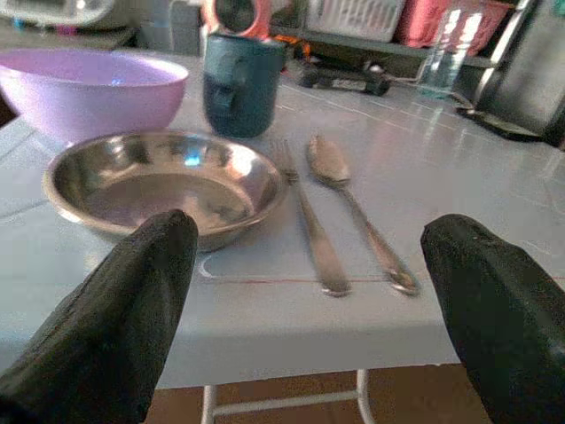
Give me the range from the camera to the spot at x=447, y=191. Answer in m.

0.35 m

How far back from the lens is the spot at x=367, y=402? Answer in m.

0.83 m

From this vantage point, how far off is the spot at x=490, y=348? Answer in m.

0.07 m

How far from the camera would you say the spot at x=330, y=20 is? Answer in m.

0.78 m

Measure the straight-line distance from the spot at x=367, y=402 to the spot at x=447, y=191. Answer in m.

0.67 m

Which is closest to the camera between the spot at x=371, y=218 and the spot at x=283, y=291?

the spot at x=283, y=291

